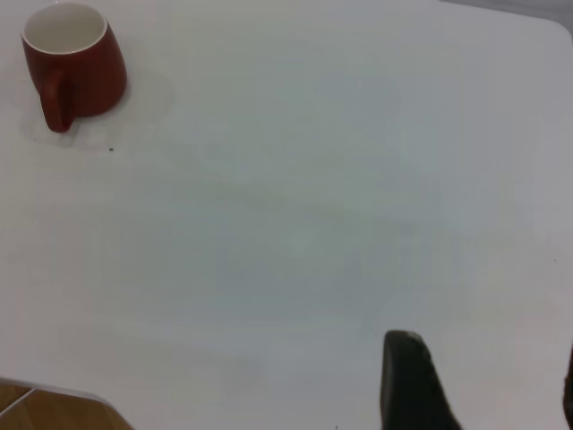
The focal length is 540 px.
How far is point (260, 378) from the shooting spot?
442 mm

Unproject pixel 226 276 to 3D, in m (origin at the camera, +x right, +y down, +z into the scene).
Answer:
(-0.049, 0.051, 0.488)

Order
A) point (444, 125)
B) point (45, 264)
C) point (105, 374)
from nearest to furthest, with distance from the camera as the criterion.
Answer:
1. point (105, 374)
2. point (45, 264)
3. point (444, 125)

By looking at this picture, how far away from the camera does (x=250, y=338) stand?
1.506ft

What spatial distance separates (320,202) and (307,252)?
0.058 m

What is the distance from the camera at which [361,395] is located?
1.437ft

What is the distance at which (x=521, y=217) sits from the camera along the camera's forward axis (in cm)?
53.5

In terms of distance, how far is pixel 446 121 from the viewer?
1.955 feet

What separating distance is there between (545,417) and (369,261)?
7.36 inches

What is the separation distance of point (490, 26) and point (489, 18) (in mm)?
15

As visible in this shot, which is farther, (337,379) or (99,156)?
(99,156)

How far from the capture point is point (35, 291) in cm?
47.4

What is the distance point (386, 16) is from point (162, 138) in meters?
0.325

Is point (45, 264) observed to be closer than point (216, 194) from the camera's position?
Yes

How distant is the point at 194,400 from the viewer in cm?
43.1

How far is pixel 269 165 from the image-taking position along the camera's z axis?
1.823 ft

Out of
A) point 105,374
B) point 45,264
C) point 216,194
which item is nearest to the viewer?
point 105,374

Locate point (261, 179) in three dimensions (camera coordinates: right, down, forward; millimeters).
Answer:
(-20, -40, 546)

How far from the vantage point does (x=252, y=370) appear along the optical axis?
17.52 inches

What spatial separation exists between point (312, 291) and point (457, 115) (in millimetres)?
271

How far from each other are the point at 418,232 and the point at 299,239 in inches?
4.50

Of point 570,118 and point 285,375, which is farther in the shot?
point 570,118

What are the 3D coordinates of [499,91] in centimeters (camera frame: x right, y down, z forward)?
(24.6, -14.5, 62.2)
